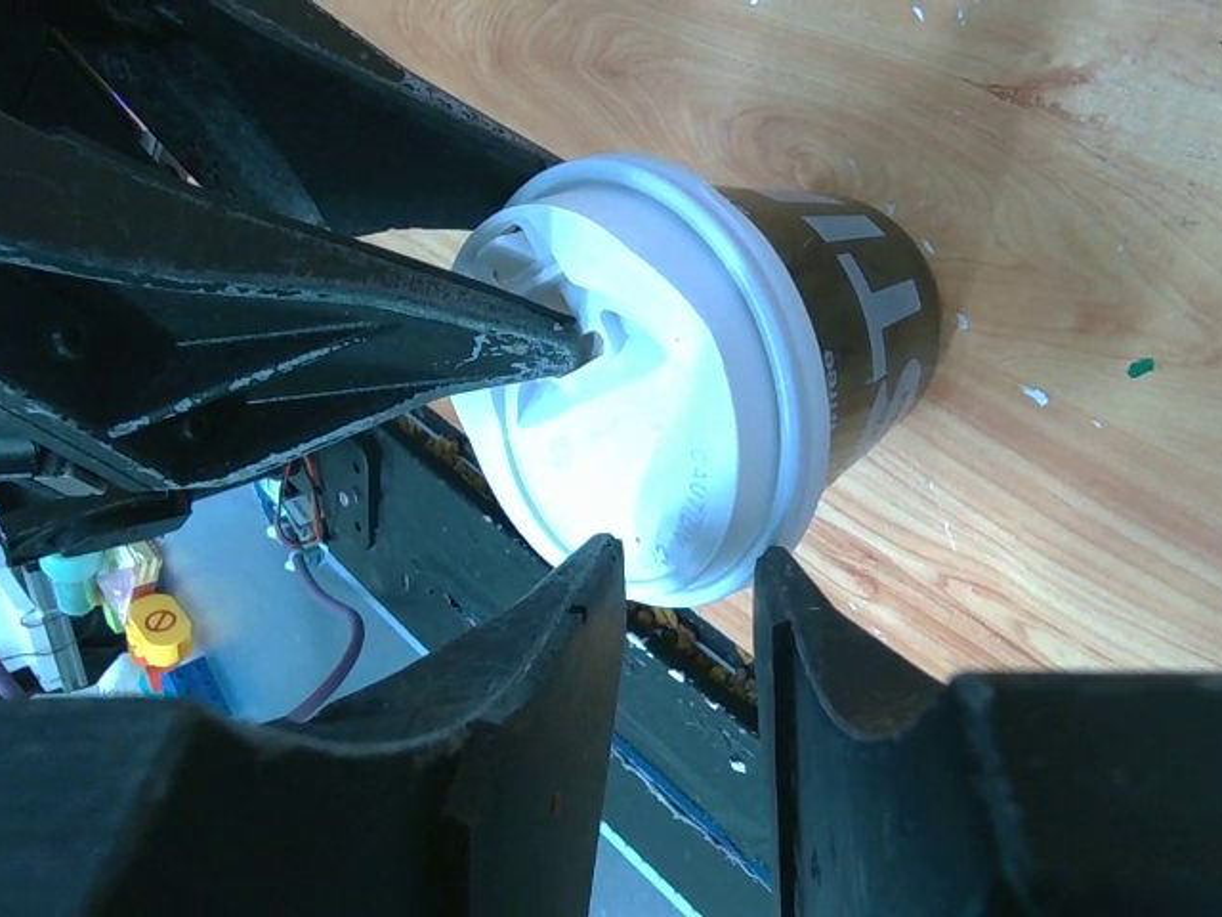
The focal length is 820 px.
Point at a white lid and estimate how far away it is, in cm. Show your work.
Pixel: (634, 449)
Edge pixels: (544, 172), (736, 589)
Apparent span = √((736 - 544)² + (589 - 172)²) = 459 px
Real span ≈ 8.5 cm
Distance = focal length × real span / apparent span = 820 × 8.5 / 459 = 15.2 cm
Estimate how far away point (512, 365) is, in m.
0.155
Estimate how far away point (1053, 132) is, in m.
0.184
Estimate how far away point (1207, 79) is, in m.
0.163
